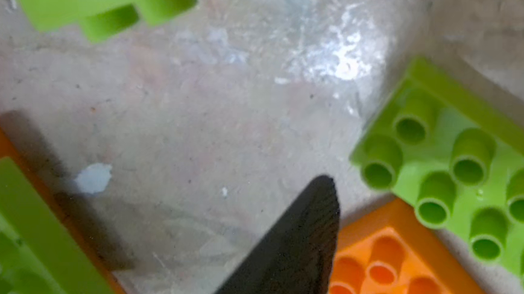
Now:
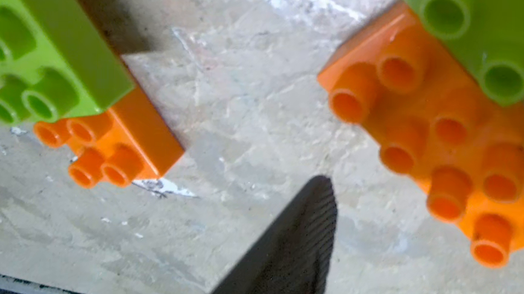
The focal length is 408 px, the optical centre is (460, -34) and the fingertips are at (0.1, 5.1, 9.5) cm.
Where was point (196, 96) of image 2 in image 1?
out of view
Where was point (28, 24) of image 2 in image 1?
[47, 279]
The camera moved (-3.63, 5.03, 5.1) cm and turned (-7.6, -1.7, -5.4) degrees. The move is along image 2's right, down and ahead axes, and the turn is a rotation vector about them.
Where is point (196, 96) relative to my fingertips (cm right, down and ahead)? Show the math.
Match in image 1: out of view, so can't triangulate
Estimated depth ≈ 12.1 cm
Right of the camera ≈ -7.9 cm
Down from the camera ≈ 3.6 cm
From the fingertips = (right, down, depth) − fingertips = (-7.9, 3.6, 12.1) − (0.1, 5.1, 9.5) = (-8.0, -1.5, 2.6) cm
Between the fingers? no
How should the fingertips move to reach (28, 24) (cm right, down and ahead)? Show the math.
Match in image 1: (47, 279)
Lens distortion: small, but non-square pixels can throw off triangulation
Estimated depth ≈ 9.3 cm
Right of the camera = (x − centre x) × depth ÷ focal length = (28 − 460) × 9.3 ÷ 408 = -9.8 cm
Down from the camera = (y − centre y) × depth ÷ focal length = (24 − (-34)) × 9.3 ÷ 408 = 1.3 cm
From the fingertips = (right, down, depth) − fingertips = (-9.8, 1.3, 9.3) − (0.1, 5.1, 9.5) = (-9.9, -3.8, -0.2) cm
Between the fingers? no
